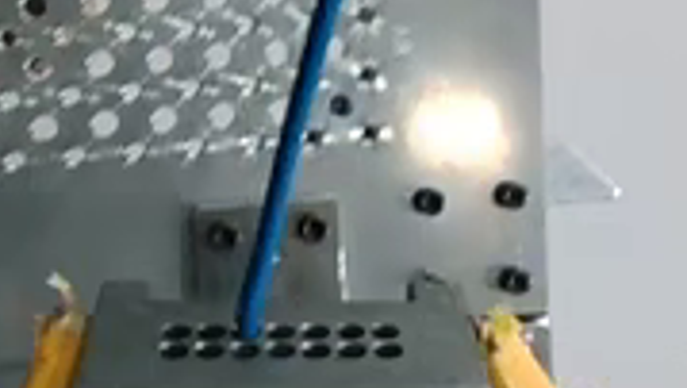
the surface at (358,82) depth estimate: 40 cm
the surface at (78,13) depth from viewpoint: 37 cm
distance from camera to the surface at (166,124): 39 cm
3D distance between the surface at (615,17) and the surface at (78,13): 19 cm
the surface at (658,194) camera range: 45 cm
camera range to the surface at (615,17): 43 cm
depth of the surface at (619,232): 45 cm
